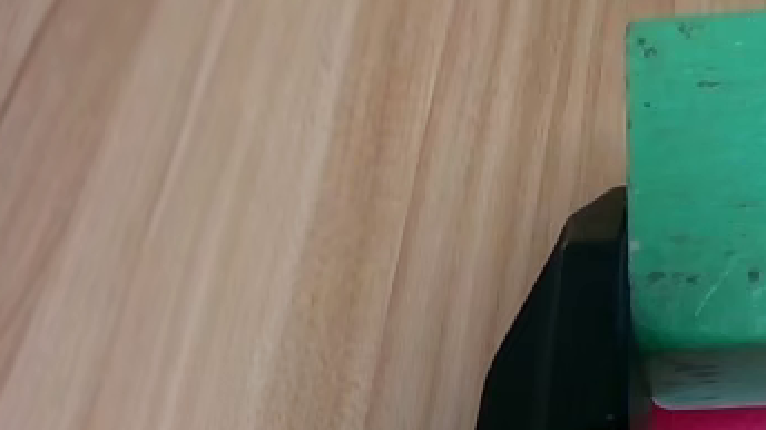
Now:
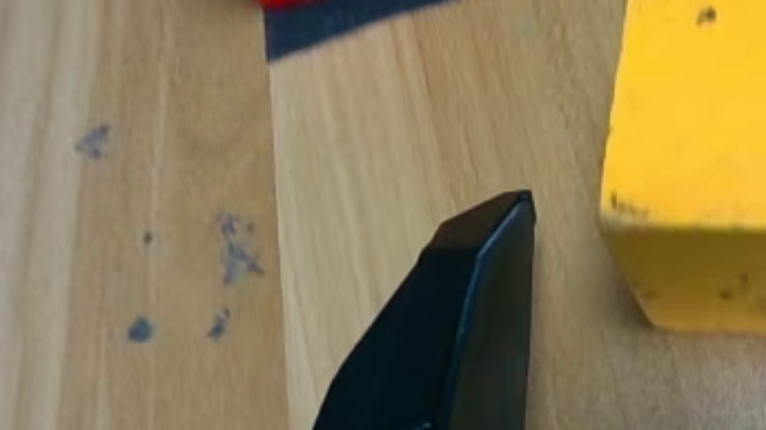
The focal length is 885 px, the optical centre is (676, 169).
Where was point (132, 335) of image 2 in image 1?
out of view
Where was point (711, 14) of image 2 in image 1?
moved
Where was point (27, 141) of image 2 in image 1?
out of view
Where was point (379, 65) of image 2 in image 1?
out of view
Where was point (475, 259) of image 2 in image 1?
on the gripper
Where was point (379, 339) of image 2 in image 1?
on the gripper
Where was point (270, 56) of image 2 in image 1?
out of view
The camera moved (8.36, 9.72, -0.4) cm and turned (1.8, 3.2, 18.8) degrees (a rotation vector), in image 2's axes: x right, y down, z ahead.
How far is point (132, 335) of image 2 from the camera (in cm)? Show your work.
Same point in image 1: out of view, so can't triangulate
Depth by eye ≈ 14.3 cm
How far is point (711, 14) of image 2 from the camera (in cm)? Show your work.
Same point in image 1: it moved, so can't triangulate
Depth by eye ≈ 11.1 cm
